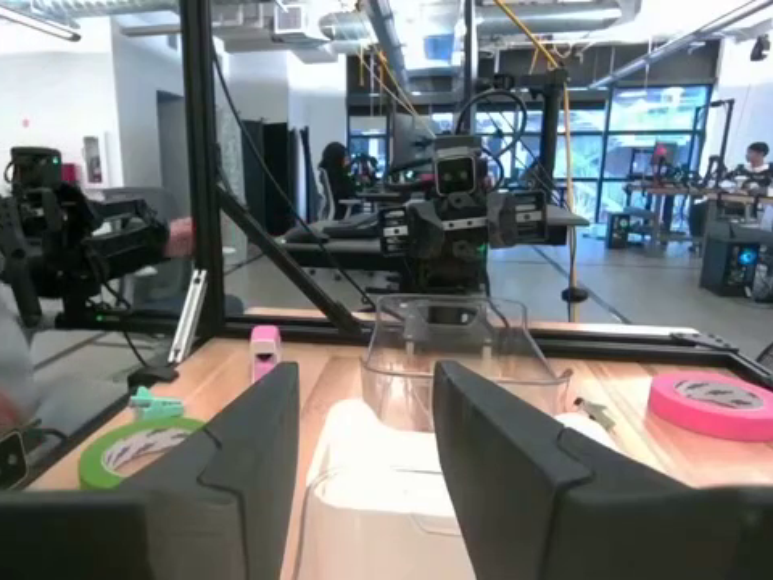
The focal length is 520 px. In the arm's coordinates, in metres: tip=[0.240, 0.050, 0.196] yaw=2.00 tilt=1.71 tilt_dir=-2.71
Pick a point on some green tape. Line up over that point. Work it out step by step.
Green tape: at (140, 437)
Going straight down, the gripper lands: below the picture
Offset right in the picture ≈ -0.179 m
Offset up in the picture ≈ 0.342 m
Picture right, in the arm's axes = (cos(yaw), sin(yaw)) = (cos(2.00), sin(2.00)) = (-0.416, 0.909)
Picture up, in the arm's axes = (-sin(yaw), cos(yaw)) = (-0.909, -0.416)
Move = offset right × picture right + offset up × picture up = -0.179 × (-0.416, 0.909) + 0.342 × (-0.909, -0.416) = (-0.236, -0.305) m
Goal = tip + move = (0.240, 0.050) + (-0.236, -0.305) = (0.004, -0.255) m
Length of the move = √((-0.236)² + (-0.305)²) = 0.386 m
Lined up already (within 0.02 m)? 0.386 ≥ 0.02, so no
